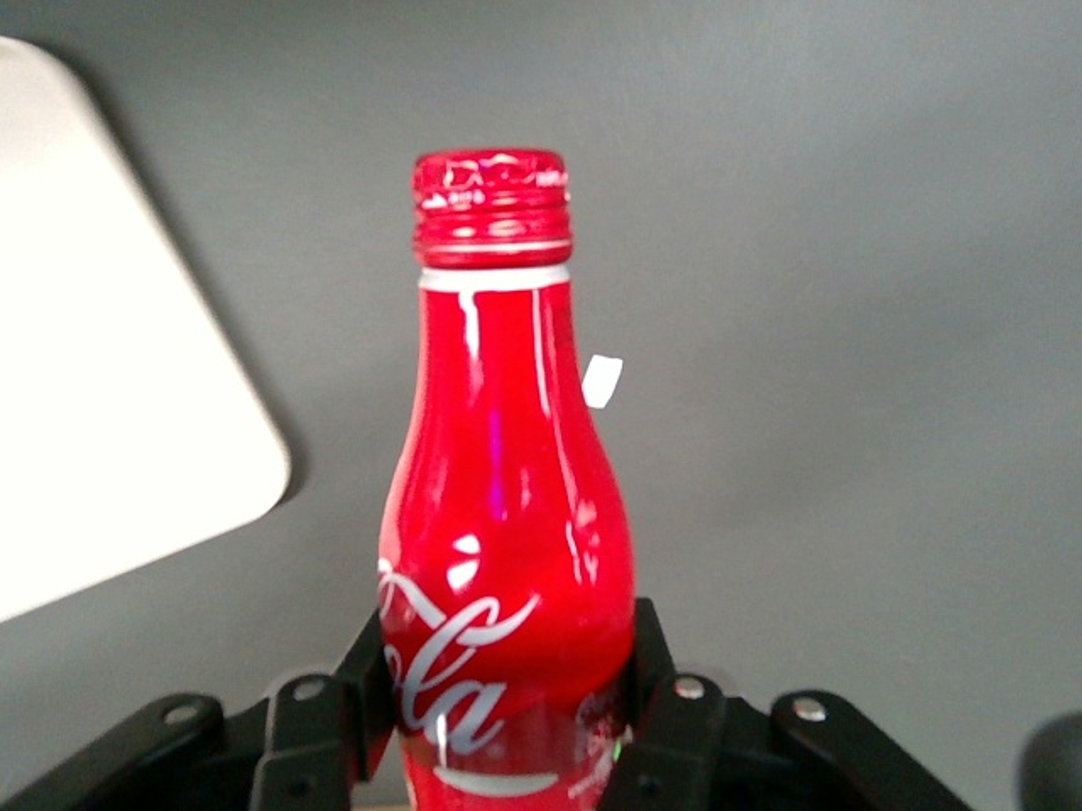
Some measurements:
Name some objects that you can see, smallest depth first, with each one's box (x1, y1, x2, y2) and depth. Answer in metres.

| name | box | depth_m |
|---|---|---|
| white rectangular board | [0, 37, 289, 622] | 0.358 |
| small white paper piece | [582, 355, 624, 409] | 0.365 |

